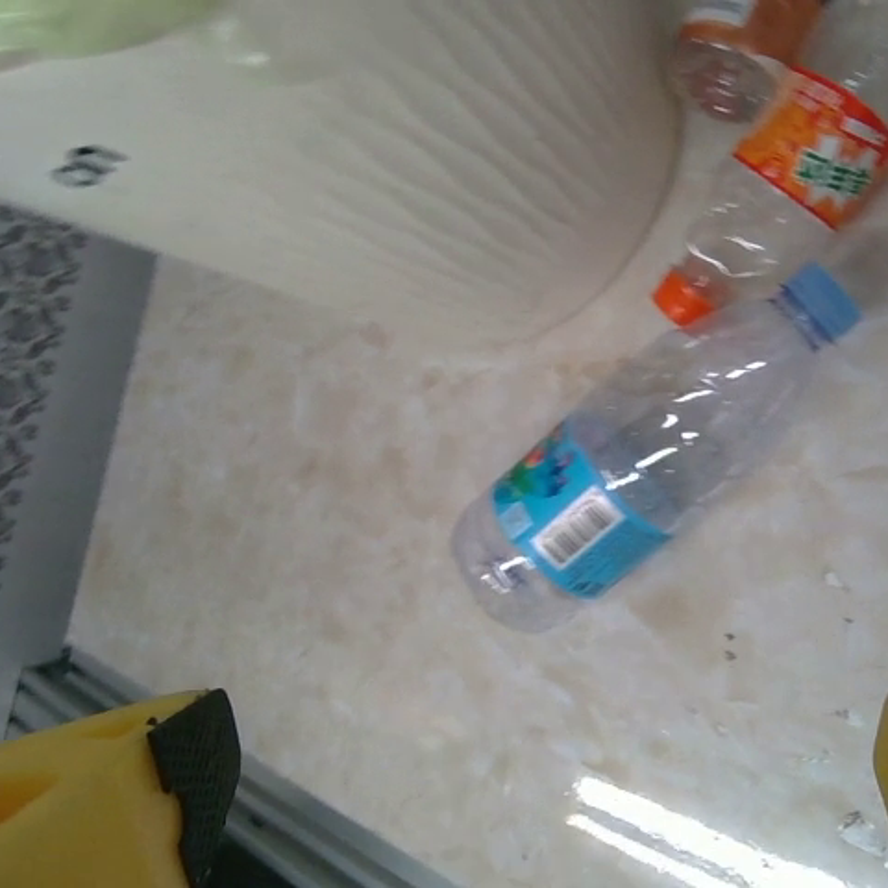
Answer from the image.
To point my fingers straight at the orange-capped bottle at pixel (739,45), up or down in my image? -> up
Gripper needs to go left or right to reach the orange-capped bottle at pixel (739,45)? -> right
Along the approach vector, what's the offset from the TCP to the orange-capped bottle at pixel (739,45) (mm)? No need to be exact. -> 273
